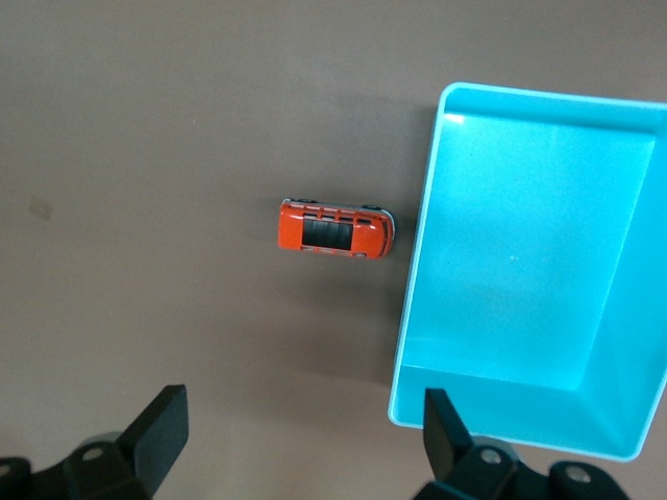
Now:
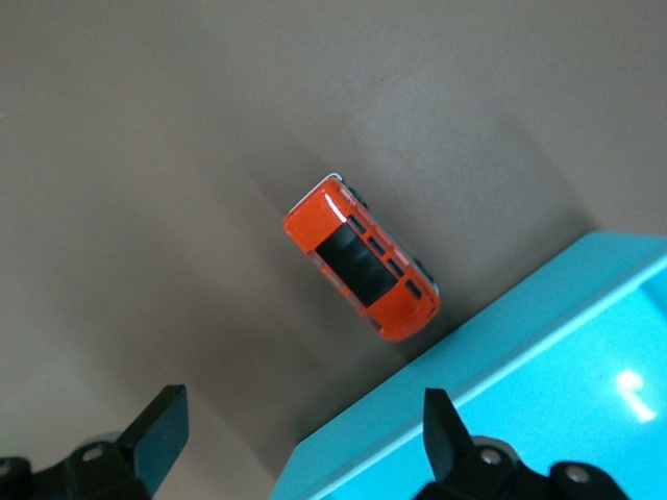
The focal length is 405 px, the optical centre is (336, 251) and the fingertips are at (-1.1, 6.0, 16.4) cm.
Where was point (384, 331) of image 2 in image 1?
[370, 254]
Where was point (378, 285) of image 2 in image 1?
[344, 234]
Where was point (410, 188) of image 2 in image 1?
[327, 173]
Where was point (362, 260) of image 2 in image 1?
[327, 229]
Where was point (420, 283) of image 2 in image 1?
[367, 216]
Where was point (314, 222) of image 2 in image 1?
[291, 231]
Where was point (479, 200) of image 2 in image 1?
[367, 148]
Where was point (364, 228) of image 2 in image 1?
[315, 214]
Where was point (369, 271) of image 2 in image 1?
[333, 232]
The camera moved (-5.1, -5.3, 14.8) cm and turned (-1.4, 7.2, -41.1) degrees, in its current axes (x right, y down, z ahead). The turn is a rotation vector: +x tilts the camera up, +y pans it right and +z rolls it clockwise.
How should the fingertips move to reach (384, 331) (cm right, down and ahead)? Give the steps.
In image 1: (370, 254)
Lens distortion: small
Without the rotation = (370, 254) rotated by (1.4, -7.2, 41.1) degrees = (316, 249)
Shift in y = 249 - 331 = -82 px
Pixels from centre = 249 - 251 = -2 px
Depth = (focal length × move down - pixels from centre × move ahead) / shift = (405 × (-5.3) - (-2) × 14.8) / (-82) = (-2146.5 - (-29.6)) / (-82) = -2116.9 / (-82) = 25.8 cm
Right of the camera = (x - centre x) × depth / focal length = (384 - 336) × 25.8 / 405 = 3.1 cm
Down from the camera = (y - centre y) × depth / focal length = (331 - 251) × 25.8 / 405 = 5.1 cm
From the fingertips = (right, down, depth) - fingertips = (3.1, 5.1, 25.8) - (-1.1, 6.0, 16.4) = (4.2, -0.9, 9.4) cm
Would the fingertips close on that exact spot? no
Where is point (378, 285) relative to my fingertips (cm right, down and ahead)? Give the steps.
In image 1: (344, 234)
Lens distortion: small
Without the rotation = (344, 234) rotated by (1.4, -7.2, 41.1) degrees = (310, 217)
Shift in x = 310 - 378 = -68 px
Pixels from centre = 310 - 336 = -26 px
Depth = (focal length × move right - pixels from centre × move ahead) / shift = (405 × (-5.1) - (-26) × 14.8) / (-68) = (-2065.5 - (-384.8)) / (-68) = -1680.7 / (-68) = 24.7 cm
Right of the camera = (x - centre x) × depth / focal length = (378 - 336) × 24.7 / 405 = 2.6 cm
Down from the camera = (y - centre y) × depth / focal length = (285 - 251) × 24.7 / 405 = 2.1 cm
From the fingertips = (right, down, depth) - fingertips = (2.6, 2.1, 24.7) - (-1.1, 6.0, 16.4) = (3.7, -3.9, 8.3) cm
Would the fingertips close on that exact spot? no
